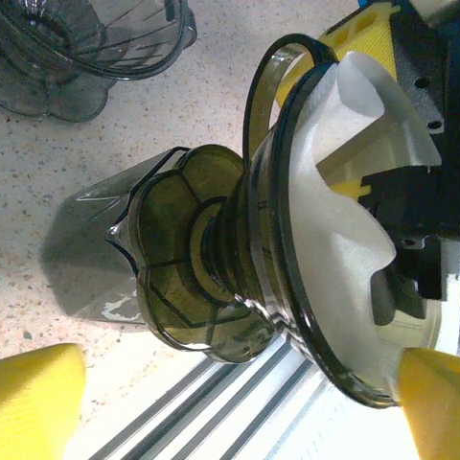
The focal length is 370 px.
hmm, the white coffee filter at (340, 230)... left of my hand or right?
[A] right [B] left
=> A
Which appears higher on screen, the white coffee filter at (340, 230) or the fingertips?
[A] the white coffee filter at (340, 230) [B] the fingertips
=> A
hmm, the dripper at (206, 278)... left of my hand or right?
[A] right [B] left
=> B
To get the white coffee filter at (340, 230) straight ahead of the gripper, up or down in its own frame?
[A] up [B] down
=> A
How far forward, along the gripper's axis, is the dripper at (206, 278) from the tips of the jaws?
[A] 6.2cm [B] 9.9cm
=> A
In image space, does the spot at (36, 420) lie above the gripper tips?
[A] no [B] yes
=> A
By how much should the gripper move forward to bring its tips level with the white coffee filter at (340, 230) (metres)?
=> 0.009m
